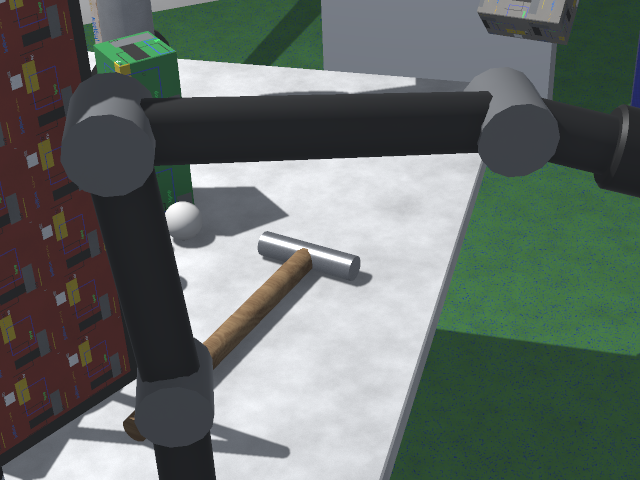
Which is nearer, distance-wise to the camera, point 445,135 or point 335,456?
point 445,135

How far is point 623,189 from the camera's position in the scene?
737 millimetres

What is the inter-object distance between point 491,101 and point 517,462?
45.62 inches

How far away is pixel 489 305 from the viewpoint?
2126 mm

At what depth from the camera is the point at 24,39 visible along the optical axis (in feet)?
2.192

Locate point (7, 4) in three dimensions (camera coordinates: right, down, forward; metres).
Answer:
(-0.185, -0.139, 0.651)

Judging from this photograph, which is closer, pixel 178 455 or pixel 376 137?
pixel 376 137

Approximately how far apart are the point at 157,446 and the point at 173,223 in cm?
44.5

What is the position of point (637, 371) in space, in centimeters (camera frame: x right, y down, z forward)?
(56.2, 23.3, 194.5)

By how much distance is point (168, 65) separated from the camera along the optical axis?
1.159 meters

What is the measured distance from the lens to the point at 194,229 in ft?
3.931

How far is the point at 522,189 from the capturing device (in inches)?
98.01

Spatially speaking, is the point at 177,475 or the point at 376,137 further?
the point at 177,475

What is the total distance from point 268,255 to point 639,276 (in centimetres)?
123.1

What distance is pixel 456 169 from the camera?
132.7 cm

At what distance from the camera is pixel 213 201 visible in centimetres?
128.6

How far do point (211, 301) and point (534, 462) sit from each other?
2.774 ft
